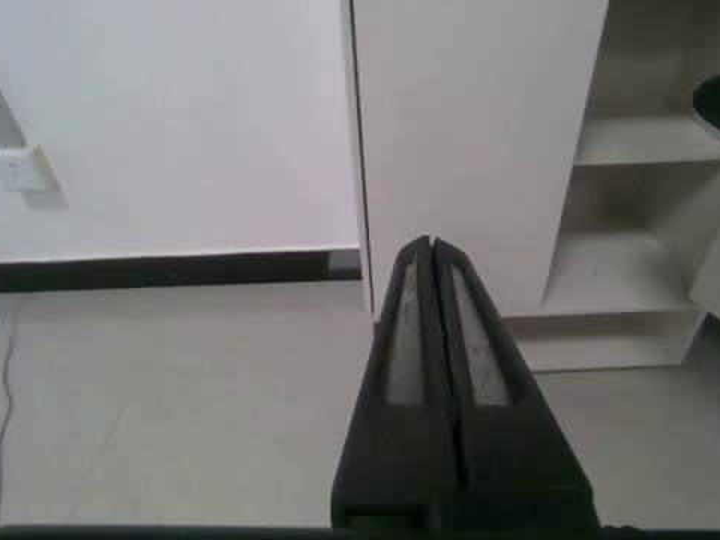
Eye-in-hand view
The scene depth at the cabinet at <476, 150> is 0.50 m.
From pixel <273, 249> to the cabinet at <476, 150> it is 0.47 m.
The distance of pixel <318, 287> from pixel <71, 288> is about 0.45 m.
In the real scene, pixel <269, 351> and pixel <108, 48> are separated by 0.49 m, point to point.
Relative to the camera, pixel <318, 287> sits at a depth of 0.88 m.
The 3D distance between pixel <156, 137> and pixel <216, 65> comes to 0.15 m.
Seen from the camera, pixel <71, 288> lies at a depth of 0.91 m.
